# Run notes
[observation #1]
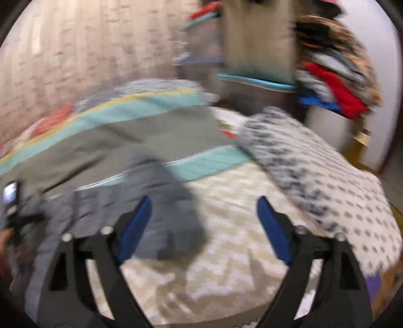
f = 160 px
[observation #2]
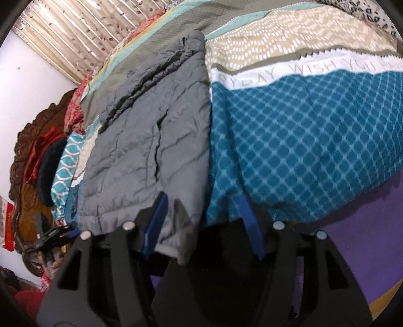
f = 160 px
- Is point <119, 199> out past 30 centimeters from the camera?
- No
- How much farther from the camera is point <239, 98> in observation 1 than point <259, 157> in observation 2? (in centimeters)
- 49.2 centimeters
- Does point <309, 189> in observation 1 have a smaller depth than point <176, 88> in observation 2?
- Yes
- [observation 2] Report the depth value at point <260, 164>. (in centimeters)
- Approx. 13.4 centimeters
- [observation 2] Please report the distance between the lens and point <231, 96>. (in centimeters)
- Approx. 18.5 centimeters
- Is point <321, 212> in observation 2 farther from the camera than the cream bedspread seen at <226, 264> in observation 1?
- No
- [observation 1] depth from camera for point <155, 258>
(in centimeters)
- Approx. 18.3 centimeters
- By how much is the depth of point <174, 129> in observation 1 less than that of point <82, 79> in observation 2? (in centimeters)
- 65.9 centimeters
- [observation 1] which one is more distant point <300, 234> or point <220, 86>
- Point <220, 86>
